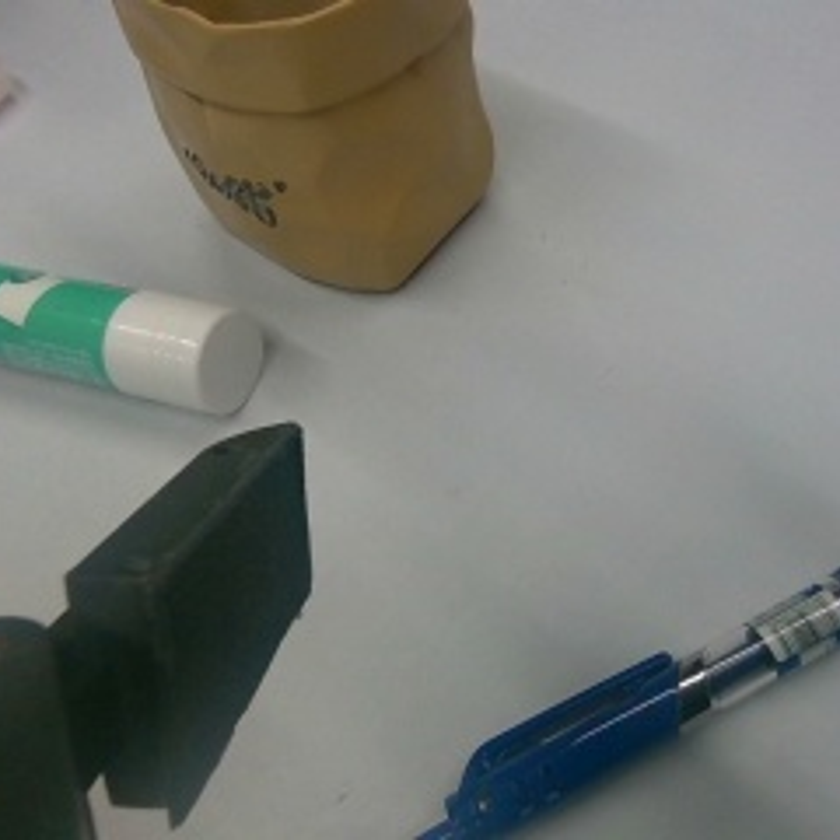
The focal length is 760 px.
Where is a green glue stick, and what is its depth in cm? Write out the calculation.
Location: (152, 344)
Edge pixels: (54, 377), (76, 282)
Span in pixels = sqrt((76 - 54)^2 + (377 - 282)^2) = 98 px
Actual span ≈ 2.3 cm
Depth = focal length * actual span / span in pixels = 760 * 2.3 / 98 = 17.8 cm
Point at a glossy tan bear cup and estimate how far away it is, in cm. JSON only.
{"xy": [316, 92], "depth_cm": 14.8}
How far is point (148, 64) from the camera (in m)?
0.158
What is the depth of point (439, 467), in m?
0.173
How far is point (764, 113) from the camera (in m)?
0.224
